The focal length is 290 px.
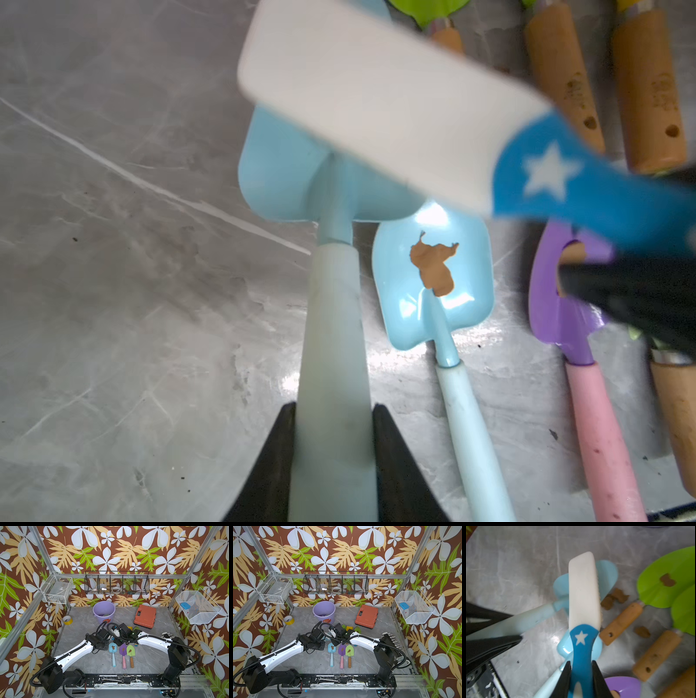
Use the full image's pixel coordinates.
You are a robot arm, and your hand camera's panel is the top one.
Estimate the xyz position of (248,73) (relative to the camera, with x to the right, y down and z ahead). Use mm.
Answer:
(-31, -54, 88)

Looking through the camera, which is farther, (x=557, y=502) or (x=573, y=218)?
(x=557, y=502)

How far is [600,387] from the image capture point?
191 mm

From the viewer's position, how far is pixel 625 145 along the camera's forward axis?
17.7 centimetres

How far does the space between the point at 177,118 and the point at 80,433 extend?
0.620ft

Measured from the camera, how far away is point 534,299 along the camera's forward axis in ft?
0.61

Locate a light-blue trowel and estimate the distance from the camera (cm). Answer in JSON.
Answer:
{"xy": [277, 180], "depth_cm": 10.9}

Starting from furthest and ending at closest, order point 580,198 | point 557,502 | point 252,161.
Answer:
point 557,502, point 252,161, point 580,198

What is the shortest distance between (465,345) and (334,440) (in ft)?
0.48

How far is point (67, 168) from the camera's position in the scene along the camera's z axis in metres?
0.16

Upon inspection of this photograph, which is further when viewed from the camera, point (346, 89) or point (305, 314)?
point (305, 314)

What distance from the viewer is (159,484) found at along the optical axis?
18.1 centimetres

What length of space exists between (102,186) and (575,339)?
0.987ft

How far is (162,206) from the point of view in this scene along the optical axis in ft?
0.54

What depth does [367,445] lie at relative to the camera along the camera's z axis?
76 mm

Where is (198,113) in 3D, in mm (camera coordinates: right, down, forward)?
(-87, -79, 162)

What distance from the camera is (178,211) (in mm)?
166

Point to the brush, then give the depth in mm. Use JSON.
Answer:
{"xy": [378, 103], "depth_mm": 86}

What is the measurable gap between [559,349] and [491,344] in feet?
0.16
